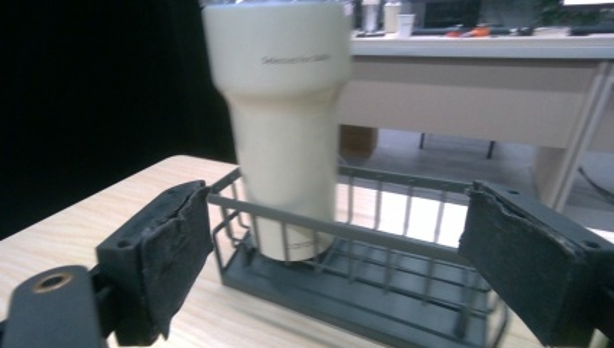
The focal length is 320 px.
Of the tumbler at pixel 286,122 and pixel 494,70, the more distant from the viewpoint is pixel 494,70.
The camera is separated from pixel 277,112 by 201 millimetres.
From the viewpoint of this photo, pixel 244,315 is 277 millimetres away.
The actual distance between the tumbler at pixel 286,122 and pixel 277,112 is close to 9 millimetres.
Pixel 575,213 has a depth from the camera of 1435 millimetres.
